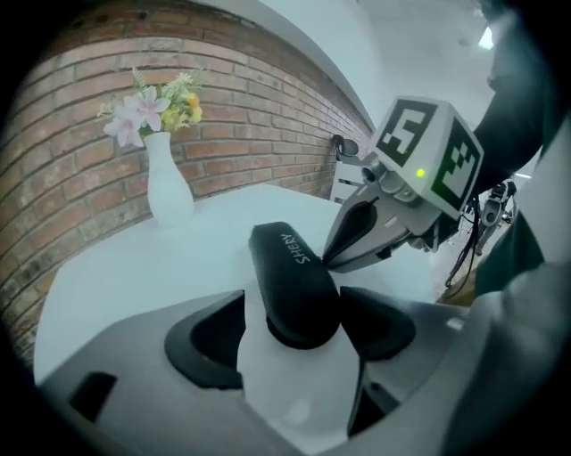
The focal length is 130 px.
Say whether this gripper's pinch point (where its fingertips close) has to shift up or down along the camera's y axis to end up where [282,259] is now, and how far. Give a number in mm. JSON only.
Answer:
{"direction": "up", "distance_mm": 21}

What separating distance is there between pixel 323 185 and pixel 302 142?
1.518ft

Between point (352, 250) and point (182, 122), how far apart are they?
0.41 metres

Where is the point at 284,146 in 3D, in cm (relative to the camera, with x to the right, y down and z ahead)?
(-2.3, -39.6, 60.9)

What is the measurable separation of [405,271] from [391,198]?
0.538 feet

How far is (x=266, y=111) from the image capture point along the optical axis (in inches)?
17.95

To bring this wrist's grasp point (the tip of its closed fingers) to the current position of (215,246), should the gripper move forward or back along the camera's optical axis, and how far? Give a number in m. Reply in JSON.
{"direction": "forward", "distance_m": 0.107}

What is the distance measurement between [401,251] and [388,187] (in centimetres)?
20.8

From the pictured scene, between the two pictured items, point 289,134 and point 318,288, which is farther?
point 289,134

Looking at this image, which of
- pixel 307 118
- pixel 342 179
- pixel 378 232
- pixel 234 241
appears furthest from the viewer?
pixel 342 179

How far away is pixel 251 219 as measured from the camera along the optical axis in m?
0.30

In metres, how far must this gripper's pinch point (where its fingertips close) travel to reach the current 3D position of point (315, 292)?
0.01

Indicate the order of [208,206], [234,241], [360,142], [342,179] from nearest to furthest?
[234,241] → [208,206] → [342,179] → [360,142]

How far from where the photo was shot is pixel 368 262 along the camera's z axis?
0.430 ft

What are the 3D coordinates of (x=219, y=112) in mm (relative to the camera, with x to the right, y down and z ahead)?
(-224, -372, 332)

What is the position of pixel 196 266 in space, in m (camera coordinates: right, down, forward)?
(-0.137, 0.060, 0.174)

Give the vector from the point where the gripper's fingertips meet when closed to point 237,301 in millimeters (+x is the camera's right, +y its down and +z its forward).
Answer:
(-48, 5, -16)

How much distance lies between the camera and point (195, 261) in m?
0.18

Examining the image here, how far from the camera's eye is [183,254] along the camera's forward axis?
7.57 inches

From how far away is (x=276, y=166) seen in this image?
2.024 ft

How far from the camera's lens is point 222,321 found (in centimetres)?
7.1

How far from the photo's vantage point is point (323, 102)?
697 millimetres

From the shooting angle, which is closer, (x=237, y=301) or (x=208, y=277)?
(x=237, y=301)

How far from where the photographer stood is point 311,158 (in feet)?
2.72

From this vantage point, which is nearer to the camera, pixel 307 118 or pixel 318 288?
pixel 318 288

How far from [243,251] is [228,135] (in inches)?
16.61

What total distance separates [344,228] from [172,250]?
28.3cm
